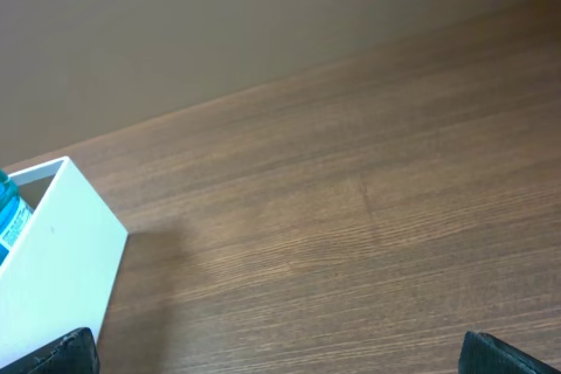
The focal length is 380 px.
Please report the left/right offset of the container seen at (35, 281) from the gripper. I need it in mm. Answer in a sentence. -> Measured sideways from the fingers, the position of the container seen at (35, 281) is 175 millimetres left.
find the forward offset of the container seen at (35, 281) from the fingertips along the gripper's pointing direction
I need it in mm. Answer in a sentence. -> To be level with the container seen at (35, 281), the gripper must still advance 141 millimetres.
